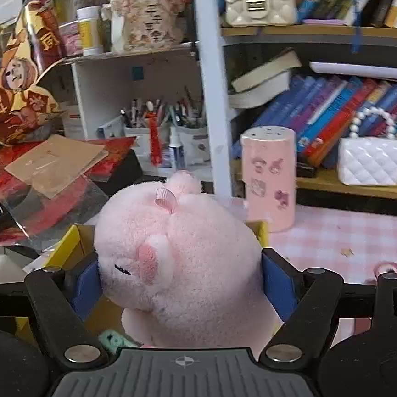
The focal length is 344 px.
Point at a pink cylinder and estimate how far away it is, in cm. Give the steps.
Position in the image: (268, 180)
Edges: (267, 125), (272, 232)
Apparent size = √((272 - 267)² + (232 - 125)²) = 107 px
Actual size ≈ 17.5 cm
Distance from the camera = focal length × actual size / apparent size = 344 × 17.5 / 107 = 56.3 cm
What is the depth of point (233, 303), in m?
0.109
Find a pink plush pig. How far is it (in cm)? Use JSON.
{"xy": [180, 261], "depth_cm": 10.8}
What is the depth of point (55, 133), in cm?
99.4
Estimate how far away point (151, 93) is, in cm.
103.8
